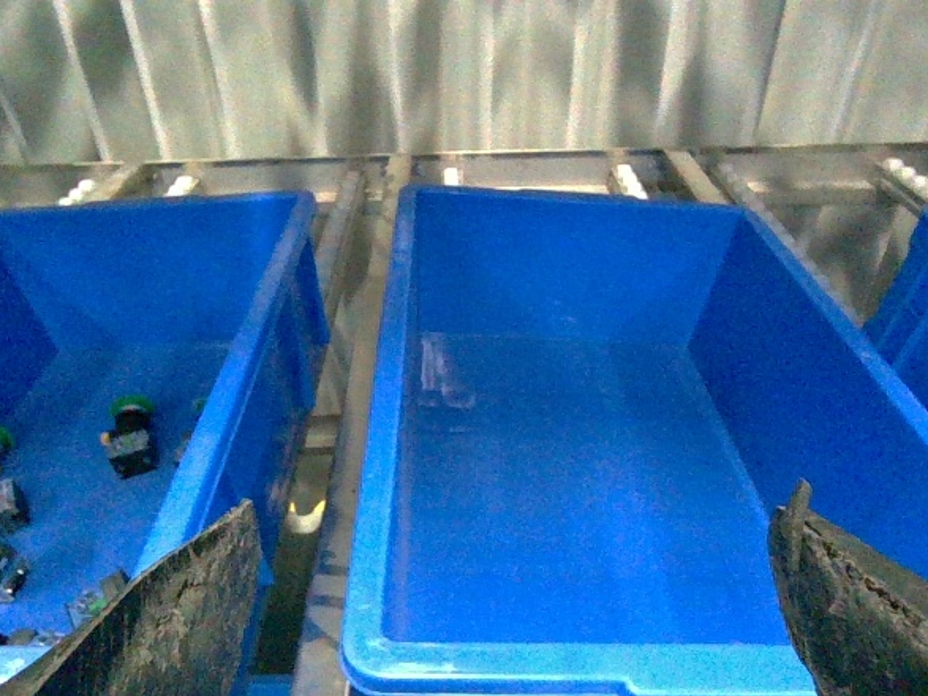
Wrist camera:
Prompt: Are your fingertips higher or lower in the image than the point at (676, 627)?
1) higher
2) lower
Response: 1)

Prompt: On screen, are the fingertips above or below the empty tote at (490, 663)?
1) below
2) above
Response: 2)

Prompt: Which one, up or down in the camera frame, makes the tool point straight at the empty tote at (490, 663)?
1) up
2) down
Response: 2)

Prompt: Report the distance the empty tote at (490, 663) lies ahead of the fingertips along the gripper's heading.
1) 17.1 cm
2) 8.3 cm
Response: 2)

